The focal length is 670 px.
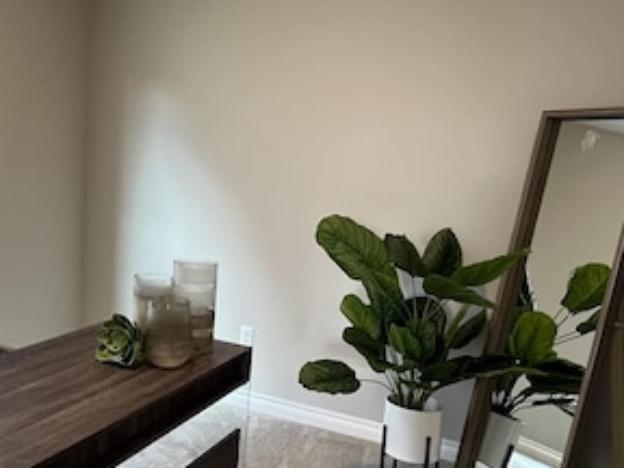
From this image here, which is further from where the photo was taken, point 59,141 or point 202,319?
point 59,141

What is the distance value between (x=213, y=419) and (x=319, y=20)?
208 centimetres

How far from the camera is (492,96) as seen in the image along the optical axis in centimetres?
330

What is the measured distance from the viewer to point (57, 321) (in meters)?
3.96

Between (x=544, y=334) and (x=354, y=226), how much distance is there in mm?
850

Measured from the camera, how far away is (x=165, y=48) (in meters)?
3.83

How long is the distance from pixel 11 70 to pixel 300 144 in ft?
5.27

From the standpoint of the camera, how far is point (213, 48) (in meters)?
3.73

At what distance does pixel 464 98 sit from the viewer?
3338 mm

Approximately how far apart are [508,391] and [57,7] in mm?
3072

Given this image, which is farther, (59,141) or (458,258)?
(59,141)

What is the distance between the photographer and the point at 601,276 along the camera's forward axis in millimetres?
2859

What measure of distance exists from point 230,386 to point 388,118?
1.72 meters

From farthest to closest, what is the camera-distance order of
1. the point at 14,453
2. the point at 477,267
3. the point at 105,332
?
the point at 477,267, the point at 105,332, the point at 14,453

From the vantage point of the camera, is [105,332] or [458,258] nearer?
[105,332]

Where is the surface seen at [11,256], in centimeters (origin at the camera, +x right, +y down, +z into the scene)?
(-168, 13, 353)

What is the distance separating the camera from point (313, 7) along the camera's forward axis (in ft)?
11.6

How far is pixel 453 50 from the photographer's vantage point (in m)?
3.33

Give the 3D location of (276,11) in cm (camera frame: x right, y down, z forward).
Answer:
(-21, -118, 359)

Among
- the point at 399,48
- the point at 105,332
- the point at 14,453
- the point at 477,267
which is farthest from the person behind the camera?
the point at 399,48

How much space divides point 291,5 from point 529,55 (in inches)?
46.0

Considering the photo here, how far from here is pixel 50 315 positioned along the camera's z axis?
3895mm

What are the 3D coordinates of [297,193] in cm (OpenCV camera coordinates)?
(-10, -22, 365)
